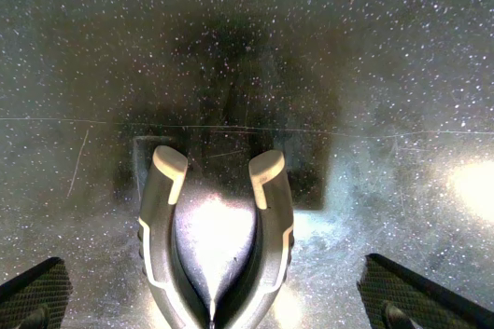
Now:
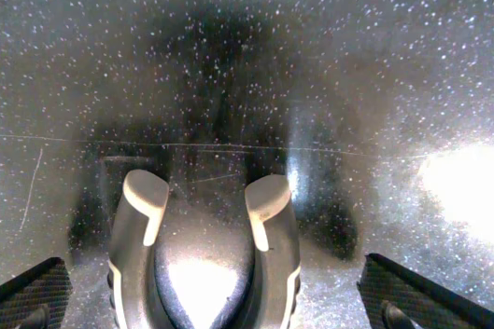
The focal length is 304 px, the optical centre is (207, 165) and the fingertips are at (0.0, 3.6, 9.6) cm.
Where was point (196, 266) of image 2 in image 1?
[210, 226]
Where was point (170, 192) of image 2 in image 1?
[188, 165]
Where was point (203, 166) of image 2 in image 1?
[215, 144]
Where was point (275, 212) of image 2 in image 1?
[272, 177]
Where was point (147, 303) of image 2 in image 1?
[169, 254]
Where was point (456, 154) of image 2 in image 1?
[422, 134]
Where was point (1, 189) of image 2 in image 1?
[54, 163]
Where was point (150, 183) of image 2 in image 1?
[174, 154]
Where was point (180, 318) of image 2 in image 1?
[195, 275]
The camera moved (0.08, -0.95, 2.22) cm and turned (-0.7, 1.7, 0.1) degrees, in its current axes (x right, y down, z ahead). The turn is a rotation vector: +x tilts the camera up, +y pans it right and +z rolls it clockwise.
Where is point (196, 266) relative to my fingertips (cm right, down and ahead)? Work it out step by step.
In image 1: (210, 226)
Lens distortion: small
Corrected for the turn = (210, 226) rotated by (0.7, -1.7, -0.1) degrees = (201, 222)
Shift in y = 222 - 266 = -44 px
Pixels from centre = 222 - 165 = 57 px
Depth = (focal length * move down - pixels from centre * move ahead) / shift = (304 * (-0.95) - 57 * 2.22) / (-44) = (-288.8 - 126.54) / (-44) = -415.34 / (-44) = 9.4 cm
Right of the camera = (x - centre x) * depth / focal length = (196 - 207) * 9.4 / 304 = -0.3 cm
Down from the camera = (y - centre y) * depth / focal length = (266 - 165) * 9.4 / 304 = 3.1 cm
From the fingertips = (right, down, depth) - fingertips = (-0.3, 3.1, 9.4) - (0.0, 3.6, 9.6) = (-0.3, -0.5, -0.2) cm
Would the fingertips close on that exact spot? yes
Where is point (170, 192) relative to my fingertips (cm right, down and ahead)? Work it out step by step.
In image 1: (188, 165)
Lens distortion: small
Corrected for the turn = (188, 165) rotated by (0.7, -1.7, -0.1) degrees = (179, 161)
Shift in y = 161 - 192 = -31 px
Pixels from centre = 161 - 165 = -4 px
Depth = (focal length * move down - pixels from centre * move ahead) / shift = (304 * (-0.95) - (-4) * 2.22) / (-31) = (-288.8 - (-8.88)) / (-31) = -279.92 / (-31) = 9.0 cm
Right of the camera = (x - centre x) * depth / focal length = (170 - 207) * 9.0 / 304 = -1.1 cm
Down from the camera = (y - centre y) * depth / focal length = (192 - 165) * 9.0 / 304 = 0.8 cm
From the fingertips = (right, down, depth) - fingertips = (-1.1, 0.8, 9.0) - (0.0, 3.6, 9.6) = (-1.1, -2.8, -0.6) cm
Would the fingertips close on that exact spot? no
